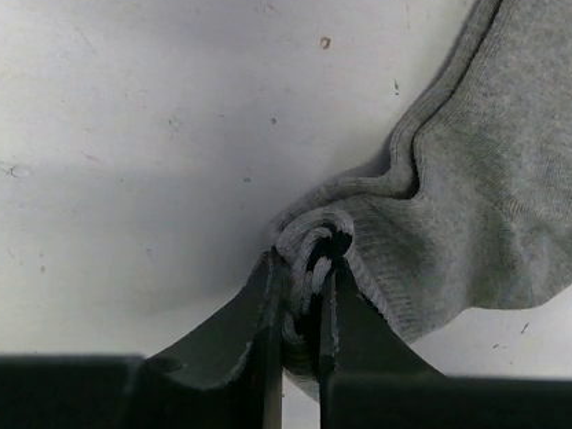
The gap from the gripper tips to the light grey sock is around 6 cm.
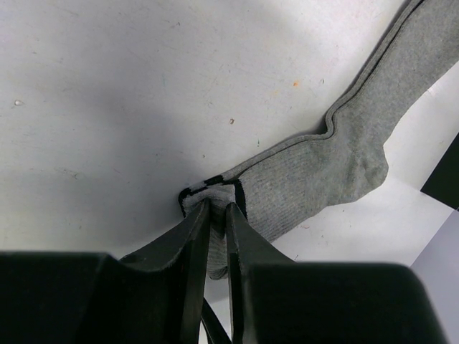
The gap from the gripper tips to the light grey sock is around 7 cm.
